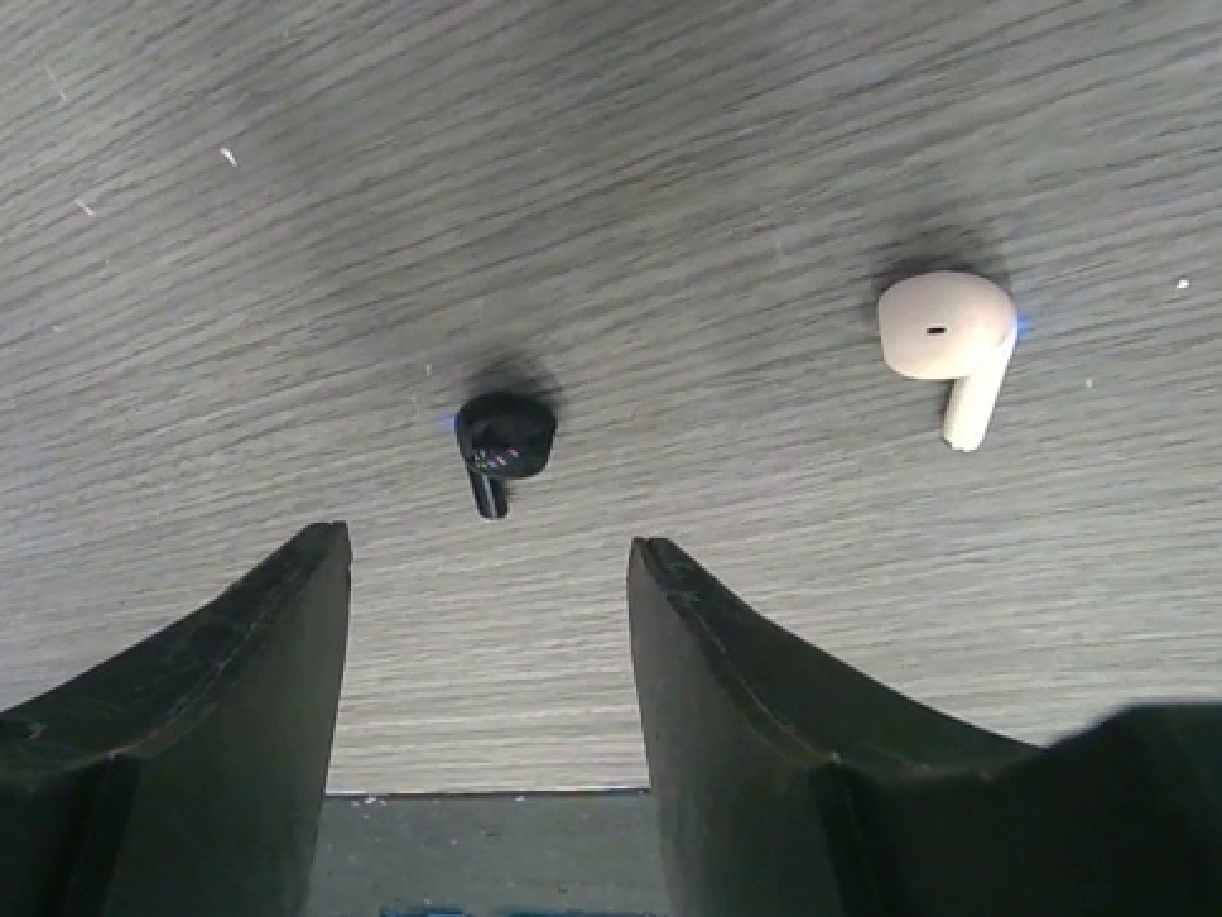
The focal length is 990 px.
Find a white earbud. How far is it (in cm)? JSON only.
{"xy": [945, 319], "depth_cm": 13.4}
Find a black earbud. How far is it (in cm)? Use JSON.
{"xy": [503, 428], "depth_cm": 17.1}
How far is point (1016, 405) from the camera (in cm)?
15.0
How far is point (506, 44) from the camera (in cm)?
13.9
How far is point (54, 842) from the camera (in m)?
0.05
